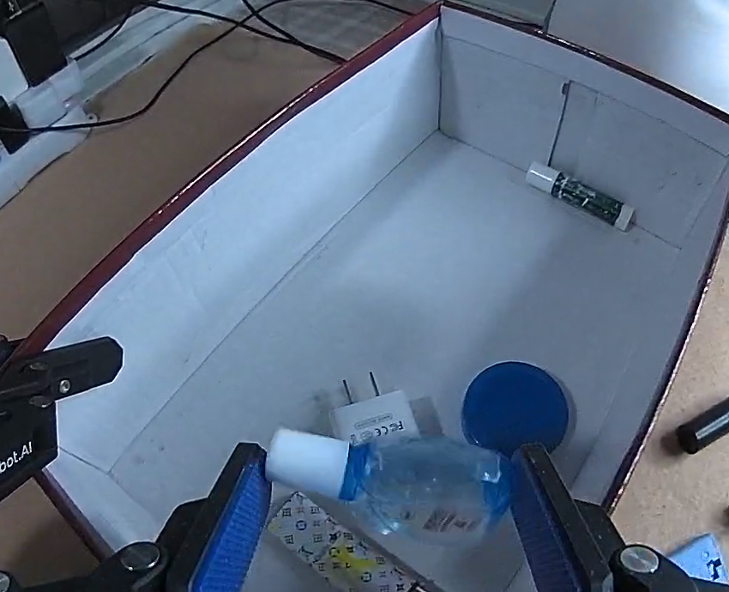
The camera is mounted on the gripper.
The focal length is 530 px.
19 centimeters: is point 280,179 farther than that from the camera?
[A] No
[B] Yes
B
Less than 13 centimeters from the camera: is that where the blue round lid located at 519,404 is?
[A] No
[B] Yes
A
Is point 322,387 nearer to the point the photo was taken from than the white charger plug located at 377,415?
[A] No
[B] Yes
A
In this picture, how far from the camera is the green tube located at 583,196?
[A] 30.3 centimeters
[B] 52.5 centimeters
A
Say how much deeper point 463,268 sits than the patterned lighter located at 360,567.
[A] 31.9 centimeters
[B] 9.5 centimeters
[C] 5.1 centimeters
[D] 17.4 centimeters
B
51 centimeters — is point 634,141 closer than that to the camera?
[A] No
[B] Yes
B
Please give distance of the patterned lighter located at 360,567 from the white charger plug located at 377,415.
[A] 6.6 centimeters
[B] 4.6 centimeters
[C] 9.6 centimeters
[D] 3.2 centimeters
A
